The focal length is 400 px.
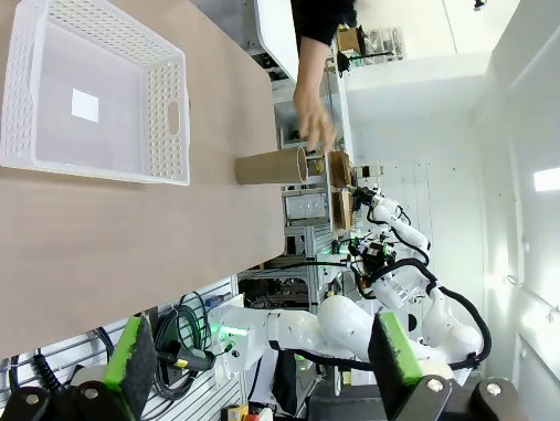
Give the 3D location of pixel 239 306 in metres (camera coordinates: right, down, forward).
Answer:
(-0.116, 0.278, 1.133)

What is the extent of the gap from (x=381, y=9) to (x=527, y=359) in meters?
3.908

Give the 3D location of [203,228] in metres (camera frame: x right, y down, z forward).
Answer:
(-0.145, 0.034, 0.757)

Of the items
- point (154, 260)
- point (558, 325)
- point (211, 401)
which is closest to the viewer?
point (154, 260)

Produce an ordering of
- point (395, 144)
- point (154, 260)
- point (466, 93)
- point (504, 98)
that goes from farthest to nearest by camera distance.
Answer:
point (395, 144) → point (466, 93) → point (504, 98) → point (154, 260)

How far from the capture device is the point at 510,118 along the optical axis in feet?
9.965

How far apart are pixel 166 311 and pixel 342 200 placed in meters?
1.786

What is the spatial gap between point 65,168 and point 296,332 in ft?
2.650

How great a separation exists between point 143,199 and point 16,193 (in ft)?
0.764

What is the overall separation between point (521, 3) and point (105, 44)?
2993mm

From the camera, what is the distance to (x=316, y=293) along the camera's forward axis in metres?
2.402

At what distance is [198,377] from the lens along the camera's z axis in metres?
0.944

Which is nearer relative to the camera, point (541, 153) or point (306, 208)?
point (541, 153)

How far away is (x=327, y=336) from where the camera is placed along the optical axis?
3.238 ft

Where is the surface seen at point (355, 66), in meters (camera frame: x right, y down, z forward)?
(0.781, -1.455, 3.867)

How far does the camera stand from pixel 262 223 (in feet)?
3.530

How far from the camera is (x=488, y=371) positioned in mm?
3748

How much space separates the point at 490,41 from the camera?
3.618m

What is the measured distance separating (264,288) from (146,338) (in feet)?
8.867

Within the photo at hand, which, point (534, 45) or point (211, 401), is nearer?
point (211, 401)

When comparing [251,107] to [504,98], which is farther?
[504,98]

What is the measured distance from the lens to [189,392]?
896 mm

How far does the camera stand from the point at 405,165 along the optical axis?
430.8cm
